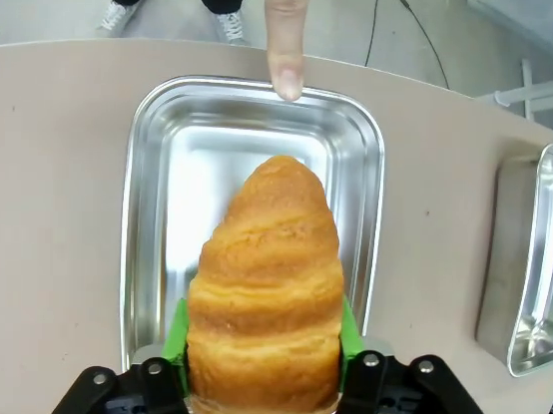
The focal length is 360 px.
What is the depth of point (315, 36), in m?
1.100
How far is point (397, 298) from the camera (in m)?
0.243
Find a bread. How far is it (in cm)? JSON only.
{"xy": [268, 285], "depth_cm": 10.6}
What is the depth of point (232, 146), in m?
0.216
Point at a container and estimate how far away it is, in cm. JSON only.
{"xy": [520, 243], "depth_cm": 20.7}
